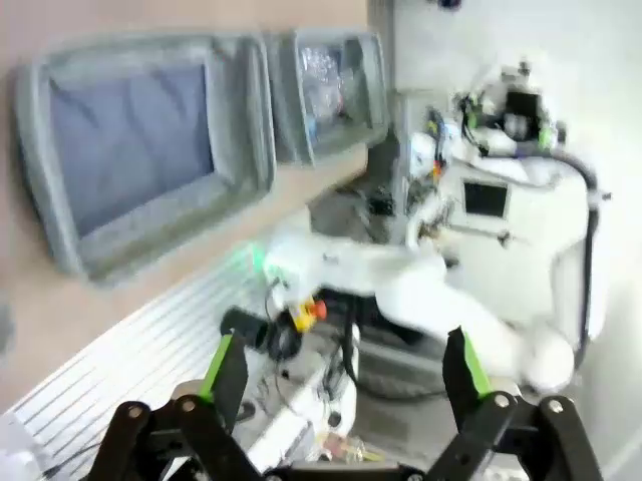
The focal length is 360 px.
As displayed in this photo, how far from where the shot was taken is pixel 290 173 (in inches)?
24.87

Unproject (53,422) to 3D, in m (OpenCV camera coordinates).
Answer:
(-0.428, 0.278, 0.407)

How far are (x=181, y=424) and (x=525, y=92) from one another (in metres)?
0.56

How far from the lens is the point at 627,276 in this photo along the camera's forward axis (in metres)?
2.38

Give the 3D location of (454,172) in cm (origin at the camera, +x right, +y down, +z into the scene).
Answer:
(94.0, -53.0, 248.6)

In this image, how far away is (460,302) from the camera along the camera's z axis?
2.206 ft

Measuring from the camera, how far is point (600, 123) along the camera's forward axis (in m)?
2.35

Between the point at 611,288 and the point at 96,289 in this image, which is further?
the point at 611,288

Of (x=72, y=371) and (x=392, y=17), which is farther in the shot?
(x=392, y=17)

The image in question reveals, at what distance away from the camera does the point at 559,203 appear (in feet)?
9.21

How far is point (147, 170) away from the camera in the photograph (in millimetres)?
370

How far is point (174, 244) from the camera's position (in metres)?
0.35

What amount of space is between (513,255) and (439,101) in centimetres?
180.4

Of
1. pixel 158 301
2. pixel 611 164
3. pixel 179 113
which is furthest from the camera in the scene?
pixel 611 164

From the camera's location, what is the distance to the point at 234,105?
0.44 metres

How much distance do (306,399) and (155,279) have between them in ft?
2.30

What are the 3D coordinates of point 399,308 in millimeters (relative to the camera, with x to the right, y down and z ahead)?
(141, 118, 670)

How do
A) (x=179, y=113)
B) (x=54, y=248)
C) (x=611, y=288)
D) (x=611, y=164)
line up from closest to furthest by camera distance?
(x=54, y=248) < (x=179, y=113) < (x=611, y=164) < (x=611, y=288)

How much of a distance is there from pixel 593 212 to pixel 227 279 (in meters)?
0.72

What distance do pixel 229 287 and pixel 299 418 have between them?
464 mm

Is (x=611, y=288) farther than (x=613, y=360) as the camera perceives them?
Yes

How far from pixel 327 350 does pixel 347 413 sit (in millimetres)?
373

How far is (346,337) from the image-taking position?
1125 mm
